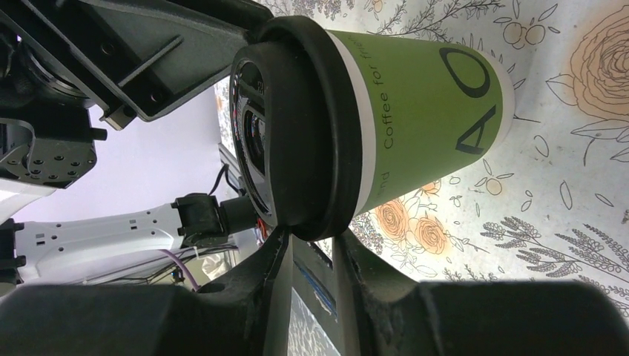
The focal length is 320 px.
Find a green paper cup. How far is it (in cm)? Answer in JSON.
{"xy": [383, 109], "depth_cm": 10.4}
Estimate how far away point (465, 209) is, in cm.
19.6
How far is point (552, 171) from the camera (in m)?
0.147
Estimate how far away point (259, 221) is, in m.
0.608
